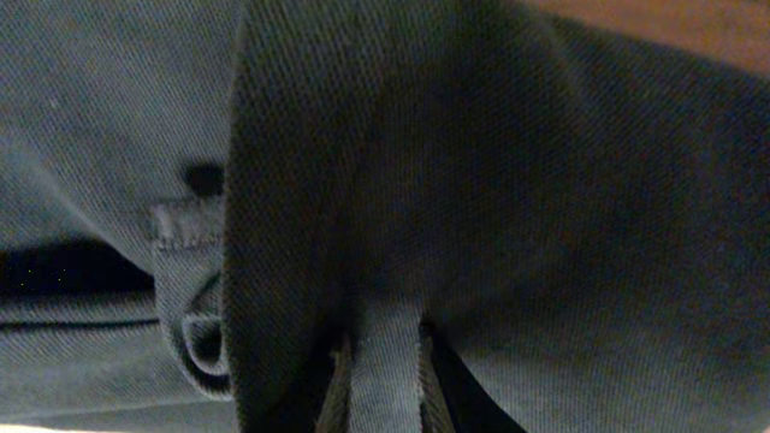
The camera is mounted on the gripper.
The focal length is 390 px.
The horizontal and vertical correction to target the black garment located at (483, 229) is 25 mm to the right and 28 mm up.
